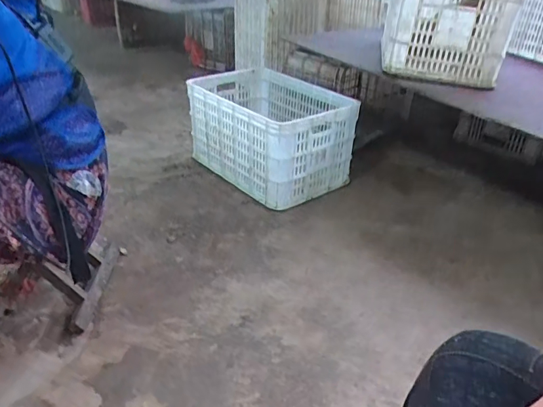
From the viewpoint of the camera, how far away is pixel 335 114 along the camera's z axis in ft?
4.917

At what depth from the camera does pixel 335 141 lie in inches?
61.37

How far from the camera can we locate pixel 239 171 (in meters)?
1.613

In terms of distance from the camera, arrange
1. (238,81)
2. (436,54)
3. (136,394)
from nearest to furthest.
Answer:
(136,394), (436,54), (238,81)

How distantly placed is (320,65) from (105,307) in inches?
44.61

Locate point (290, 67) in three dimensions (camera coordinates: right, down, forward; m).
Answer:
(0.075, -0.549, 1.895)

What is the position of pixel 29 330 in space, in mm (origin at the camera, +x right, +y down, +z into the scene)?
(-533, 279, 1033)

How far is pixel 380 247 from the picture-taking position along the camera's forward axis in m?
1.397

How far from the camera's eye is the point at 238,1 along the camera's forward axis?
2269mm

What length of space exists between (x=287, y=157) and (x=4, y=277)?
2.628 feet

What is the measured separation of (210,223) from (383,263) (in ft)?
1.683

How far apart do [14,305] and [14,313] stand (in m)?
0.021

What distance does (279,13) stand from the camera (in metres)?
2.263

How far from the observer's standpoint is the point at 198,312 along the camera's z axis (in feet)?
3.562

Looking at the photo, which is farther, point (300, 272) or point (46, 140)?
point (300, 272)

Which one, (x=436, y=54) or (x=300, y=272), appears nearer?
(x=300, y=272)

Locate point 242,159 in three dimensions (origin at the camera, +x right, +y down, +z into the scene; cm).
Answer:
(-9.7, -14.7, 156.4)

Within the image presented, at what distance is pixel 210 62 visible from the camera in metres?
2.691

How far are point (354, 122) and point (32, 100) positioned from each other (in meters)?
1.079

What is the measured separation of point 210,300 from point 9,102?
1.998 feet

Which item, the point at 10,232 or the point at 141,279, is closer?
the point at 10,232

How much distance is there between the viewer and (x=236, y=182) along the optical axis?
1.646 metres

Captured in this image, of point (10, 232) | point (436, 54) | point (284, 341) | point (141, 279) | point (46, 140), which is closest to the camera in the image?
point (10, 232)
